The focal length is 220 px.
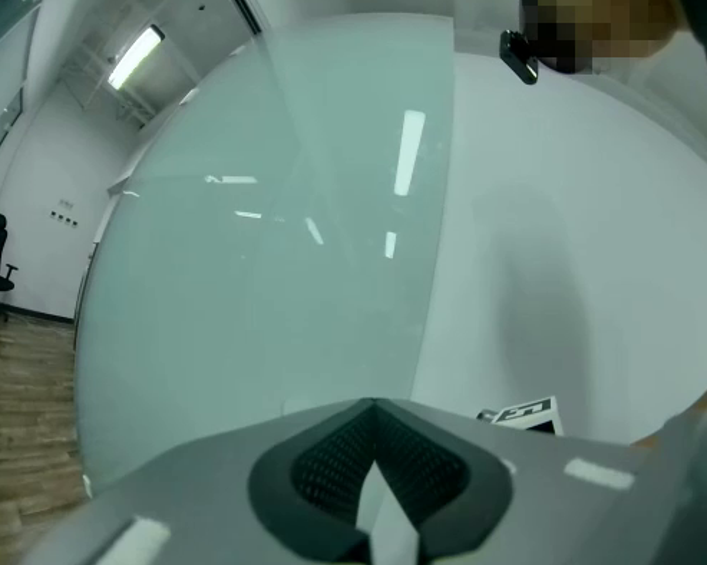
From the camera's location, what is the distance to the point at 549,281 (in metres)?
0.306

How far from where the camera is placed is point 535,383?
0.278m

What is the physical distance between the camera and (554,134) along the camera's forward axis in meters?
0.369

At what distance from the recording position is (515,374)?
298 mm

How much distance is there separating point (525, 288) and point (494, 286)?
0.200ft

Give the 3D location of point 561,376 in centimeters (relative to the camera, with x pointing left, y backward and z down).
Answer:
(-36.0, -26.0, 16.2)

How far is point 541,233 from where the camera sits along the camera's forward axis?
33.0cm

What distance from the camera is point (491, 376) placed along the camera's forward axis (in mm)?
314

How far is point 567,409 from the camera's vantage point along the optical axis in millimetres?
235

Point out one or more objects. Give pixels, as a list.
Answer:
- glass door (277, 247)

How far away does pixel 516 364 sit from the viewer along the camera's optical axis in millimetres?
301

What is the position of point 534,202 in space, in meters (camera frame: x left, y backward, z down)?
(-0.367, -0.349, -0.172)
